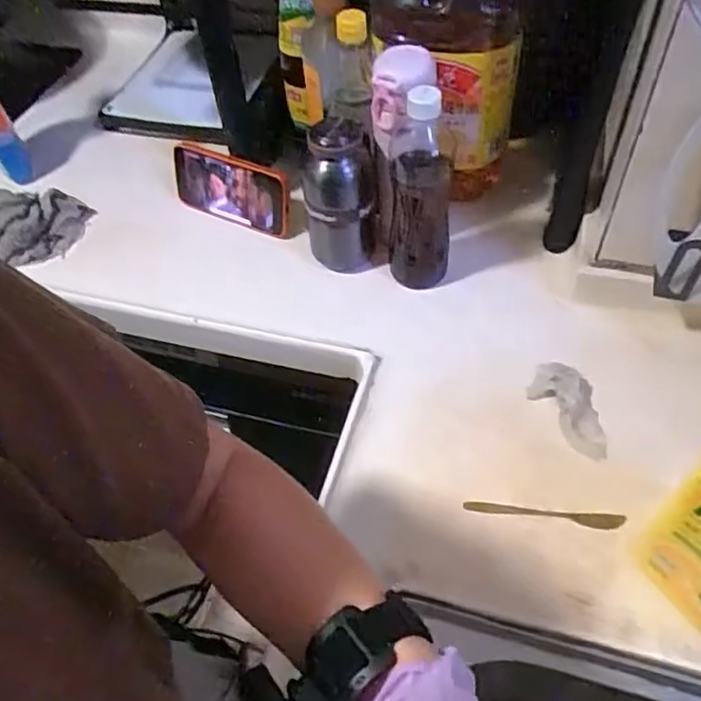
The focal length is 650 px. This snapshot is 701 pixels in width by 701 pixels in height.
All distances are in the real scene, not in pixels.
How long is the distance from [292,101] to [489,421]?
0.512 meters

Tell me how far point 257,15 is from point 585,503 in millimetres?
876

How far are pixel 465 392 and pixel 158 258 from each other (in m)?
0.427

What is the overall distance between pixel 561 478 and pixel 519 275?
0.249 m

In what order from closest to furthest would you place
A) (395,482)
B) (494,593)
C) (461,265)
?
(494,593)
(395,482)
(461,265)

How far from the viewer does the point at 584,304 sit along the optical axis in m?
0.696

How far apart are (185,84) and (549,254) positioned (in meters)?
0.601

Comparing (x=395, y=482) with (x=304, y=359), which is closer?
(x=395, y=482)

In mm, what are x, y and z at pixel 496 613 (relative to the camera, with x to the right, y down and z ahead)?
(117, 211, 523)

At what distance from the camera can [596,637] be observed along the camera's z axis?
500 millimetres

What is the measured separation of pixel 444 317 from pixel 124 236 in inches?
17.02

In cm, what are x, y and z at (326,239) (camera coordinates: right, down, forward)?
(-2.8, -12.6, 74.1)

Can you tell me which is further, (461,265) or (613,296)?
(461,265)

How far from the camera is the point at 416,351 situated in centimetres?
69.1

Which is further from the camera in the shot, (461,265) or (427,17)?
(461,265)

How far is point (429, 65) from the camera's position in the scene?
66.0cm

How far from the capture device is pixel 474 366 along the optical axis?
674 mm

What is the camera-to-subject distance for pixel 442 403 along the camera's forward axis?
2.129 ft

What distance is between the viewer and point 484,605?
1.728 ft

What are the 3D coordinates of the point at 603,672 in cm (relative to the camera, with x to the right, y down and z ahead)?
(19.6, 25.1, 50.5)

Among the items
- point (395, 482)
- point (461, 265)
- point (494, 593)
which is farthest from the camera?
point (461, 265)

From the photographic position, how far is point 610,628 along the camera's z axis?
1.651 feet

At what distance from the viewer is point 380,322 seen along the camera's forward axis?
72.0 centimetres
